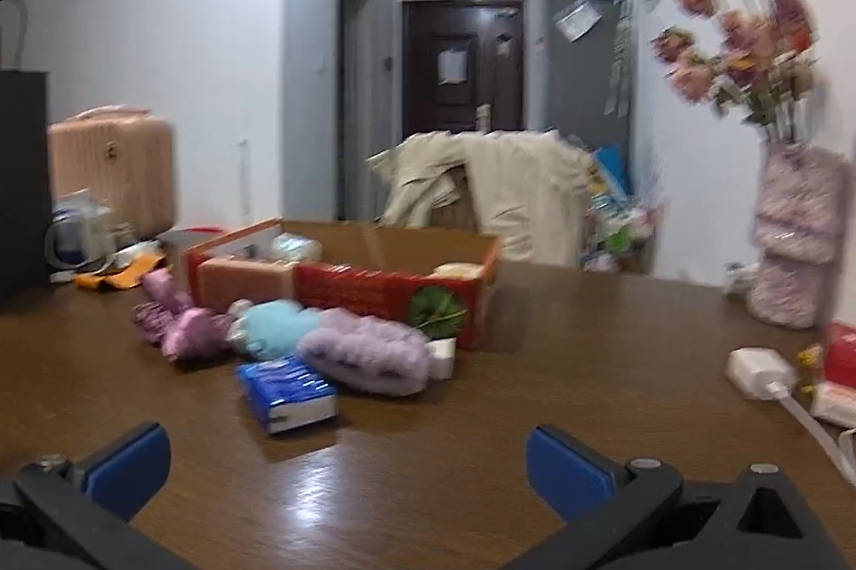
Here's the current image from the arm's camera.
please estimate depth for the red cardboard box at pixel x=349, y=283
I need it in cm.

It's about 53.0 centimetres away.

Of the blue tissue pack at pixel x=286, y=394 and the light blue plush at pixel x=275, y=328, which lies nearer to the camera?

The nearer one is the blue tissue pack.

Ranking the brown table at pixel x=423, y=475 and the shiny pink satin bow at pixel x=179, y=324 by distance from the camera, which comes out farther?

the shiny pink satin bow

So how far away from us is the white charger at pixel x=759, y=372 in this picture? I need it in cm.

Maybe 38.5 centimetres.

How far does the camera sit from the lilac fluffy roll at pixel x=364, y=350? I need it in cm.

Somewhere near 41.9 centimetres.

